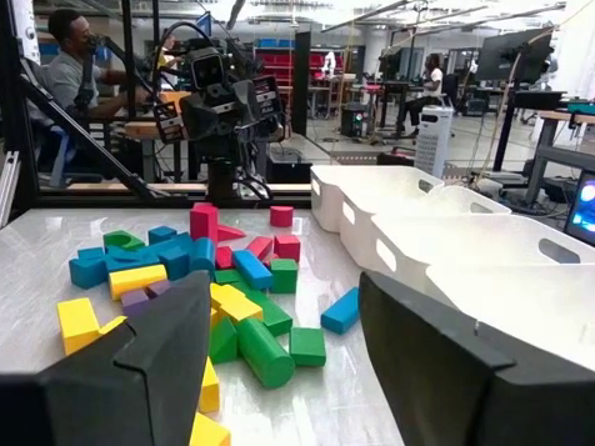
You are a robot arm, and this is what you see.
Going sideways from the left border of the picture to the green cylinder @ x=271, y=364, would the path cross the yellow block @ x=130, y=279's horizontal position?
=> yes
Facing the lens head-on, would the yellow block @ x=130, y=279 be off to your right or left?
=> right
